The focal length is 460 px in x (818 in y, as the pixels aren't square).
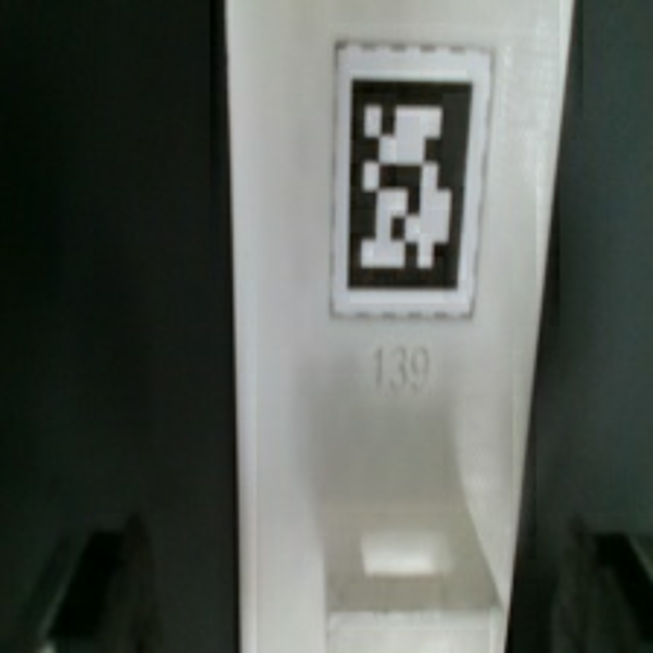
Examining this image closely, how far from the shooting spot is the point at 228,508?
0.100m

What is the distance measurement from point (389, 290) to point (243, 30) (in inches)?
1.41

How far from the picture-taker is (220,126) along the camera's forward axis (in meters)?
0.086

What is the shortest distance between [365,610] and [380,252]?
3.5 centimetres

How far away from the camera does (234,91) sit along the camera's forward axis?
0.078 meters

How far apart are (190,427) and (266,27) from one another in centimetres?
4.8

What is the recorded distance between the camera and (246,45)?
77mm

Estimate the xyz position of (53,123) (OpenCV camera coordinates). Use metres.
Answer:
(-0.050, -0.020, 0.083)

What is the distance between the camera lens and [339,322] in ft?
0.281

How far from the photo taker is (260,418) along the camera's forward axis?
0.089 meters

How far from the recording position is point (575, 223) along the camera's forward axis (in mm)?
95

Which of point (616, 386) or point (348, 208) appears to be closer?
point (348, 208)

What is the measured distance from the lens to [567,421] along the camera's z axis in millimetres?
103

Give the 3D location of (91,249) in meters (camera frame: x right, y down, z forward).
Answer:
(-0.045, -0.008, 0.088)

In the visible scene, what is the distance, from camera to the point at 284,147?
8.0 centimetres

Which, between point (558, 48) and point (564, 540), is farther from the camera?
point (564, 540)

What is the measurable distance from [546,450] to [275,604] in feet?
0.206

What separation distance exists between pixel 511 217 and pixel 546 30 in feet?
0.061

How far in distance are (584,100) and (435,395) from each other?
44mm

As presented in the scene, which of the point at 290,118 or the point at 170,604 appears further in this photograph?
the point at 170,604

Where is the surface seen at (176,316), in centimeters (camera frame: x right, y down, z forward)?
(-3.1, -0.1, 9.2)
